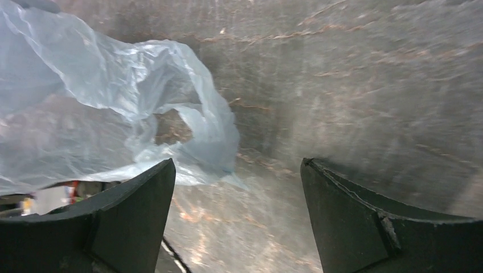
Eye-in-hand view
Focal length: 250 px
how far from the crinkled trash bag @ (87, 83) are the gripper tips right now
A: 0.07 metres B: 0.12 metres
B
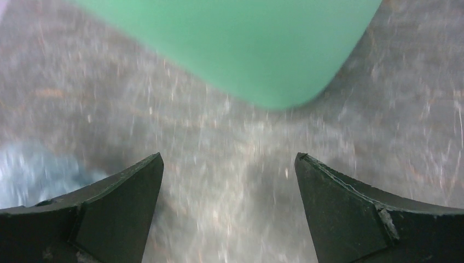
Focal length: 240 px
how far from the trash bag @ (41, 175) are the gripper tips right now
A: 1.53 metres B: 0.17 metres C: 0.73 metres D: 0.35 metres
B
